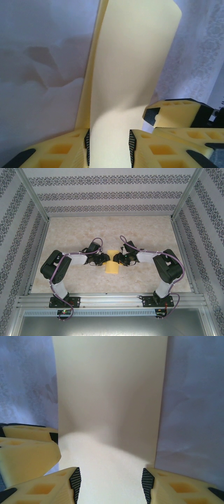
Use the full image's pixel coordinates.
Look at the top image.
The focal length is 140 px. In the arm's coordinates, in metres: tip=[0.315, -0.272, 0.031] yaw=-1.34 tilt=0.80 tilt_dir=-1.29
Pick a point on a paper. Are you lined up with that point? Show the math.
Paper: pixel (133, 63)
Spot straight below the gripper: (96, 124)
Error right in the image ≈ 0.040 m
Error up in the image ≈ 0.040 m
Image right, in the arm's axes = (cos(yaw), sin(yaw)) = (cos(-1.34), sin(-1.34)) = (0.229, -0.973)
Image up, in the arm's axes = (-sin(yaw), cos(yaw)) = (0.973, 0.229)
Move = error right × image right + error up × image up = 0.040 × (0.229, -0.973) + 0.040 × (0.973, 0.229) = (0.048, -0.030) m
Goal = tip + move = (0.315, -0.272) + (0.048, -0.030) = (0.363, -0.302) m
Distance to move = √(0.048² + (-0.030)²) = 0.057 m
Lined up (within 0.02 m)? 0.057 ≥ 0.02, so no
